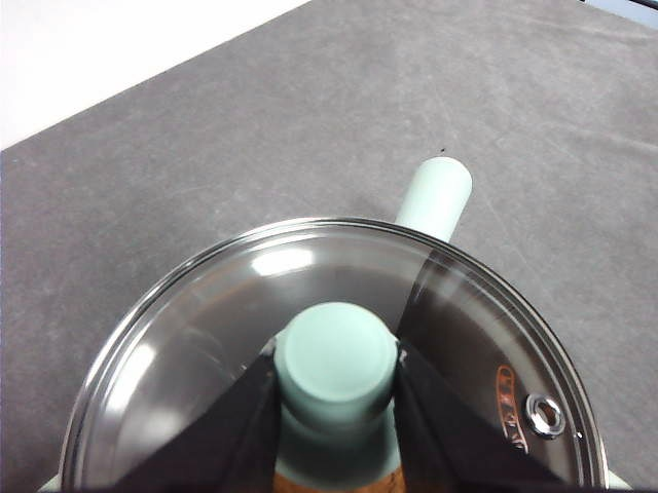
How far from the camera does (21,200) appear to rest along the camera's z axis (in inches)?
15.15

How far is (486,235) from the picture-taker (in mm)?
377

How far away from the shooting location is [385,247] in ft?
0.607

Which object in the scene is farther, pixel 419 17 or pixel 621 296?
pixel 419 17

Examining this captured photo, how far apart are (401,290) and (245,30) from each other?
481mm

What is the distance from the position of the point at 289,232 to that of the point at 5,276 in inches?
10.73

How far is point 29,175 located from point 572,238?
457 mm

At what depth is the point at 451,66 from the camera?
520 millimetres

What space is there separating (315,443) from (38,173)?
40.2cm

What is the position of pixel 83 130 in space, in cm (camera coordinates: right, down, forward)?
(-23.6, -10.9, 43.9)

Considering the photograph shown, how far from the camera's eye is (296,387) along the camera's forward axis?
0.102 m

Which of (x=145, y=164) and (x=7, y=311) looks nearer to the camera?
(x=7, y=311)

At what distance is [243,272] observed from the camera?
177mm

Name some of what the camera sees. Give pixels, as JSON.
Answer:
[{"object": "tan potato", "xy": [387, 485]}, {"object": "glass lid", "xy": [207, 329]}]

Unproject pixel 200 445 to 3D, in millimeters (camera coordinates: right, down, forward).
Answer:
(-22, 33, 77)

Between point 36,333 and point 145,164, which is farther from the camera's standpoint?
point 145,164

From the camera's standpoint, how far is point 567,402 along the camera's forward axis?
0.486 feet

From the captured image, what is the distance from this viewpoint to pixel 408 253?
0.183 metres
